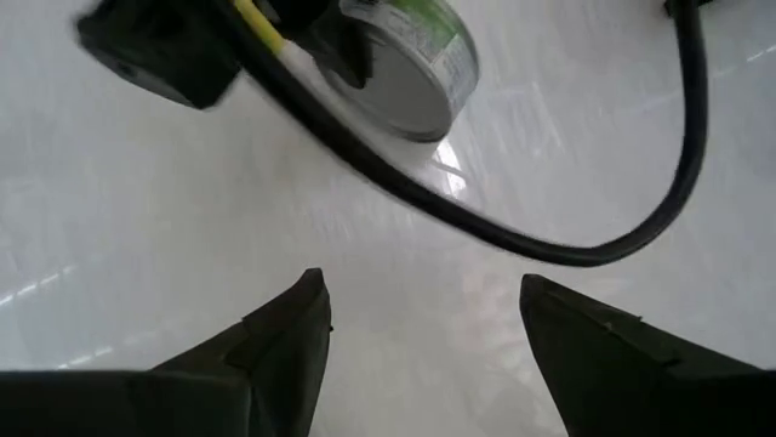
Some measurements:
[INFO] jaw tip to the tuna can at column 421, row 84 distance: 11.0 cm
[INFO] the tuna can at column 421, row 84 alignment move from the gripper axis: 0.2 cm right / 5.1 cm up
